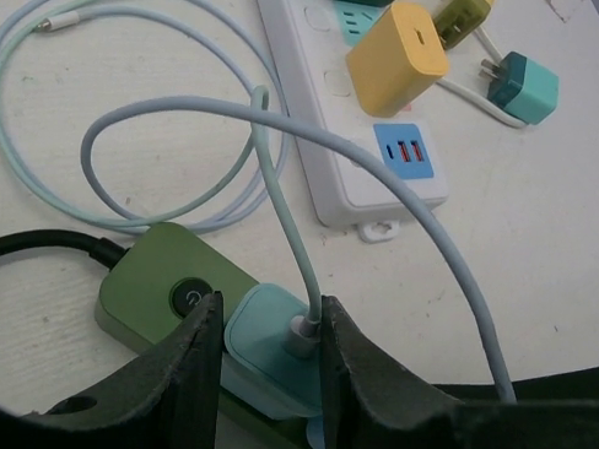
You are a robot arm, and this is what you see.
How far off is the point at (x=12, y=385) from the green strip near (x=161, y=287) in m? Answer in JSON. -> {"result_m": 0.063}
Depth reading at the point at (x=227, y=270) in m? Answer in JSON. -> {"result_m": 0.189}
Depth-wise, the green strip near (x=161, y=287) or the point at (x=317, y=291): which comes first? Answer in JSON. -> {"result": "point at (x=317, y=291)"}
